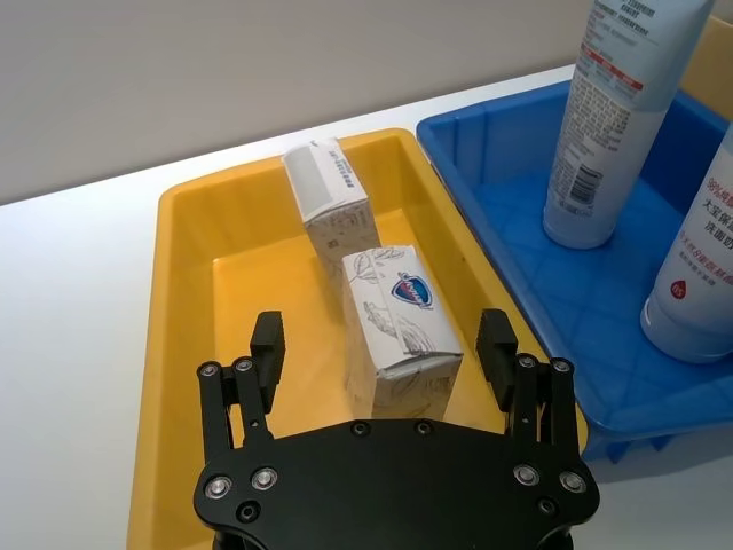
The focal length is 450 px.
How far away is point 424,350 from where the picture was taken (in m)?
0.159

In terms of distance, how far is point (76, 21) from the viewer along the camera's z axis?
33.2cm

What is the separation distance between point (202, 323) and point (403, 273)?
16.4 centimetres

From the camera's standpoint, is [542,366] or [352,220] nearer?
[542,366]

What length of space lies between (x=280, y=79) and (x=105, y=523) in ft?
1.192

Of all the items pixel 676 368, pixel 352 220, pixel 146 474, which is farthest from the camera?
pixel 676 368

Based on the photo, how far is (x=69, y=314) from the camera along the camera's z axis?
0.340m

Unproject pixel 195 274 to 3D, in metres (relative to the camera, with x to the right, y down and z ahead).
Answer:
(-0.116, -0.001, 0.305)

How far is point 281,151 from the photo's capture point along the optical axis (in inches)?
17.14

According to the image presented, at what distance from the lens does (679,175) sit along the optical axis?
0.308 metres

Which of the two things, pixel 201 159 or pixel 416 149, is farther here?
pixel 201 159

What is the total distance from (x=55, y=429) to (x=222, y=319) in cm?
12.3

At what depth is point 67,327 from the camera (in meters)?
0.332

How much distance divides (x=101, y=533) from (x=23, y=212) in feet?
1.011

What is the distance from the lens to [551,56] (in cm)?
47.1

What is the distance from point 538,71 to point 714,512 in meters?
0.426

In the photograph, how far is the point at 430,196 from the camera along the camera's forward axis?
273mm

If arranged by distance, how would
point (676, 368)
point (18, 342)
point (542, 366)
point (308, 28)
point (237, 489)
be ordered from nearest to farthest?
point (237, 489) < point (542, 366) < point (676, 368) < point (18, 342) < point (308, 28)

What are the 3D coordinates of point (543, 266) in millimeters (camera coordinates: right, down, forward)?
(119, -6, 301)

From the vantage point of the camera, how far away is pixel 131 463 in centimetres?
26.6

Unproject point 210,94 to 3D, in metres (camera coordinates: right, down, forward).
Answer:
(-0.141, -0.164, 0.405)

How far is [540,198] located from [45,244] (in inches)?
16.20

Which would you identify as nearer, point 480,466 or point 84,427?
point 480,466
